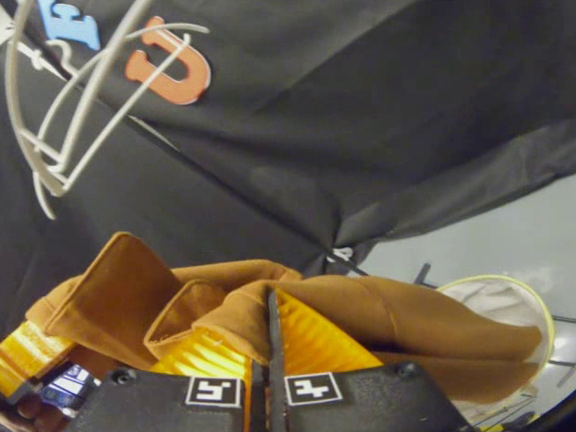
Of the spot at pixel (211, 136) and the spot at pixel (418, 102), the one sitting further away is the spot at pixel (211, 136).
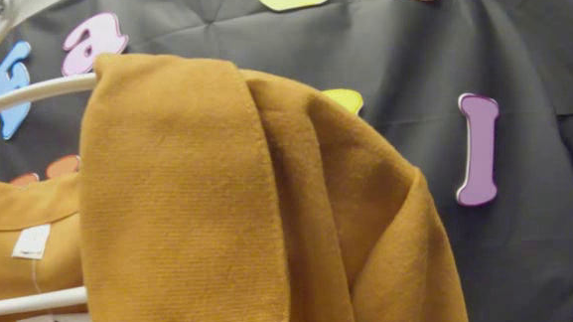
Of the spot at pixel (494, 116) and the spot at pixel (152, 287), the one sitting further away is the spot at pixel (494, 116).
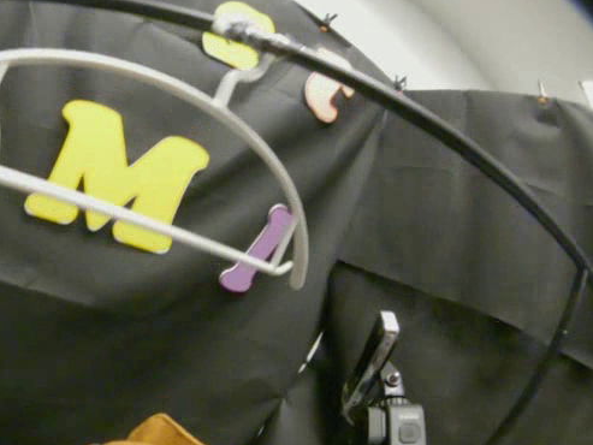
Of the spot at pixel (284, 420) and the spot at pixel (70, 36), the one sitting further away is the spot at pixel (284, 420).
